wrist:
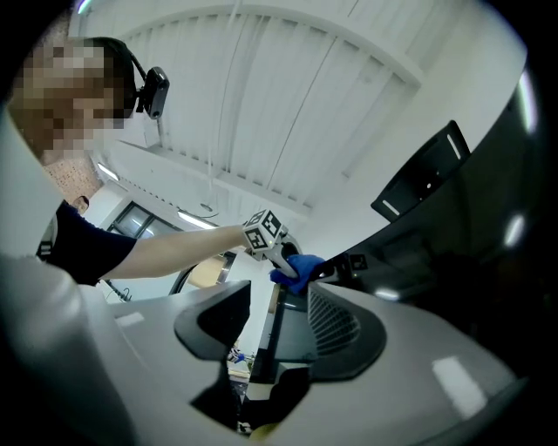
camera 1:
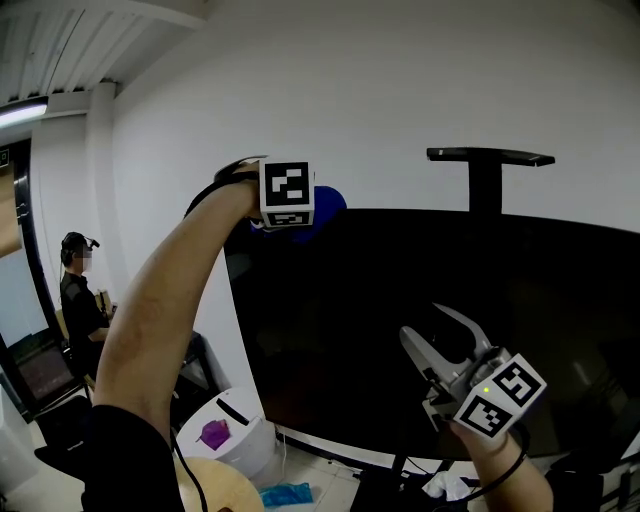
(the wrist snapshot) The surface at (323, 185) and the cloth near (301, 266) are 1329 millimeters apart.
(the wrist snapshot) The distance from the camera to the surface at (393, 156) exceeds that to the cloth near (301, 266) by 364 millimeters.
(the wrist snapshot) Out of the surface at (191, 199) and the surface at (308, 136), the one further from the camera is the surface at (191, 199).
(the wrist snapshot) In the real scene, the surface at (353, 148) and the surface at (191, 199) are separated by 2662 millimeters, point to point.
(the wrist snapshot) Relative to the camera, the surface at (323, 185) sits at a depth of 1465 millimeters.
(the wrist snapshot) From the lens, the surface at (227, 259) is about 2820 millimeters away.
